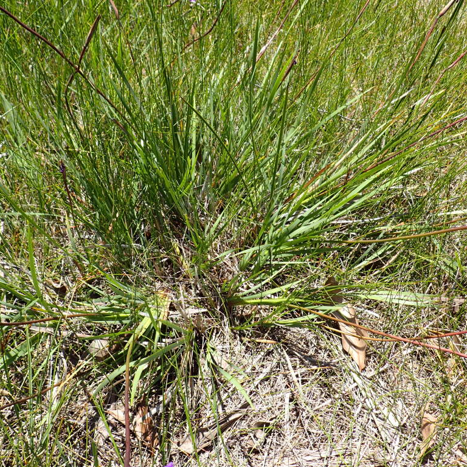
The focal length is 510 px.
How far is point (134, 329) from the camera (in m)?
0.465
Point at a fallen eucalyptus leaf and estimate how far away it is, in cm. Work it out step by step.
Location: (349, 316)
Opposite edges: (331, 276), (363, 368)
Size in the image = sqrt((363 - 331)**2 + (368 - 276)**2) = 97 px
Physical size ~ 9.5 cm
Depth = focal length * physical size / size in the image = 510 * 9.5 / 97 = 49.9 cm
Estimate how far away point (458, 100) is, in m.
0.629
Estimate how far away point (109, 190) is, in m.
0.503
